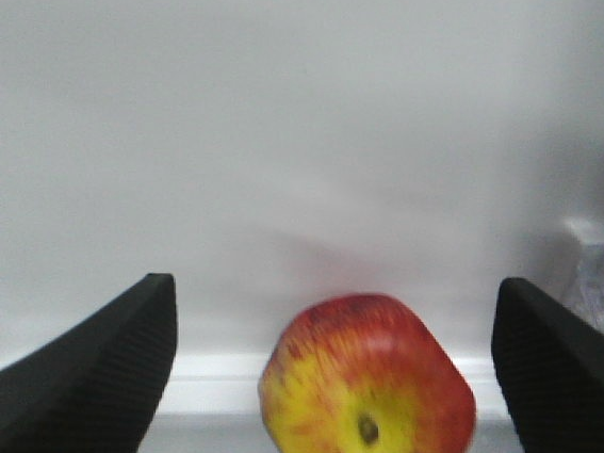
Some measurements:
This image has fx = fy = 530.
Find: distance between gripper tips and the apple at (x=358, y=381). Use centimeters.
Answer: 5.9 cm
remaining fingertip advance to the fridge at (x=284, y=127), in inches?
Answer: 3.4 in
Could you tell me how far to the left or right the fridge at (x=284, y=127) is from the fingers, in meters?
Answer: 0.021 m left
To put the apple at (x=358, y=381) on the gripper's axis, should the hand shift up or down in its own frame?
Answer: down
